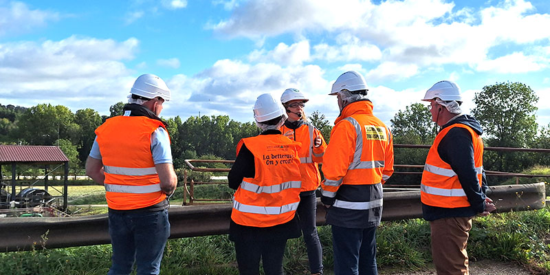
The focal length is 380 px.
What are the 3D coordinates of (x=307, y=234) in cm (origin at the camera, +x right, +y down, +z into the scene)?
(32, 96, 376)

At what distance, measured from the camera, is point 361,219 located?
320 cm

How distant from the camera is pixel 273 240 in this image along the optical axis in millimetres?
3039

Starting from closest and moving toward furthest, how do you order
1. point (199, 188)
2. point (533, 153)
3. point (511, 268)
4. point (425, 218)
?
point (425, 218)
point (511, 268)
point (199, 188)
point (533, 153)

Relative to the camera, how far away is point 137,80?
315 cm

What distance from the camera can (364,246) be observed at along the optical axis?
3412 millimetres

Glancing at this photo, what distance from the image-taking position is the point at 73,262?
4.01 m

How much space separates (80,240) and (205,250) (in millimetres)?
1313

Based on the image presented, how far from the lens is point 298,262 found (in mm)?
4531

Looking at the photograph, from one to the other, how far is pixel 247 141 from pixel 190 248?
2066 millimetres

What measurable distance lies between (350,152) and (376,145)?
0.32 metres

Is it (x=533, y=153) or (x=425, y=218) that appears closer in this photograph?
(x=425, y=218)

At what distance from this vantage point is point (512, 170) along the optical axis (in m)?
38.0

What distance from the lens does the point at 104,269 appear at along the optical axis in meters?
3.97

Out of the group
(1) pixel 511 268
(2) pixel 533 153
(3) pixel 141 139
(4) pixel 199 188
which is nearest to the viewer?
(3) pixel 141 139

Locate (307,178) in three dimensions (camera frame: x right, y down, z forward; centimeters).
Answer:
(32, 40, 374)

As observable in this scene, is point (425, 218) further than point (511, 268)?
No

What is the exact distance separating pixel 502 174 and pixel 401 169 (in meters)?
29.2

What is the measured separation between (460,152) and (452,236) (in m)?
0.73

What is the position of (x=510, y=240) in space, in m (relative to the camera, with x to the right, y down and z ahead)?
(3.10, 1.36, 5.03)

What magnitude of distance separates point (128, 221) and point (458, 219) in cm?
274

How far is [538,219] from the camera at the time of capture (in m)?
5.73
